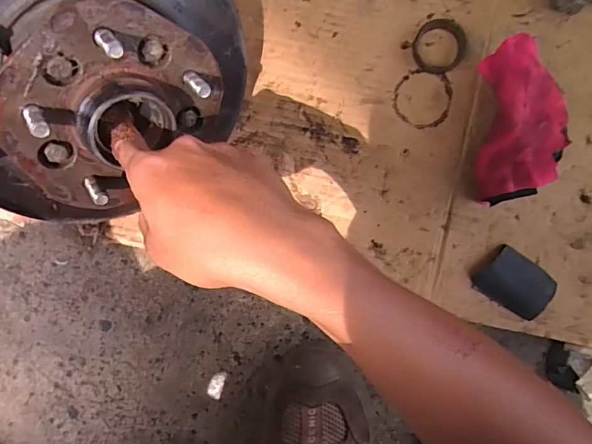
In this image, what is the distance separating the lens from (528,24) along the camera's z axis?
43.3cm

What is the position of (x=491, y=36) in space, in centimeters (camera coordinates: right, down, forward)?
(18.9, -18.0, 43.2)

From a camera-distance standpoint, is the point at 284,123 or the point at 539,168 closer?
the point at 539,168

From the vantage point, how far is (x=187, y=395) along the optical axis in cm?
47.5

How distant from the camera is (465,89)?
437 millimetres

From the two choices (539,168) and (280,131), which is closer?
(539,168)

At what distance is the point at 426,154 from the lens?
444 millimetres

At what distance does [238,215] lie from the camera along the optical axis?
0.24m

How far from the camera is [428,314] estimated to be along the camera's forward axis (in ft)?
0.84

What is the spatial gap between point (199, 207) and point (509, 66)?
0.32m

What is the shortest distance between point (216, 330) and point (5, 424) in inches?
9.71

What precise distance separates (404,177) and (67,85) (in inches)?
12.00

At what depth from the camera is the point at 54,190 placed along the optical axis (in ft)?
1.07

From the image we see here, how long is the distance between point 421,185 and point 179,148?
0.870ft

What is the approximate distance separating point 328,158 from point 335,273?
24.0cm

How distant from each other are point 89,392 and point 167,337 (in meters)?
0.10

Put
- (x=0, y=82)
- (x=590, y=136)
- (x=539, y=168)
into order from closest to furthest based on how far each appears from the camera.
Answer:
1. (x=0, y=82)
2. (x=539, y=168)
3. (x=590, y=136)

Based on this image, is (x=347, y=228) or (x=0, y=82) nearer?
(x=0, y=82)

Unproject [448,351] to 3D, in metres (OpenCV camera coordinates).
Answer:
(0.084, 0.071, 0.244)

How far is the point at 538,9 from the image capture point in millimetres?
433

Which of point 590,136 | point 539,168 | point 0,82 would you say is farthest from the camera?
point 590,136

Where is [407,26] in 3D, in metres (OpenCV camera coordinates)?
(0.110, -0.193, 0.439)

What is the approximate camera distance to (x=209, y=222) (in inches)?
9.35
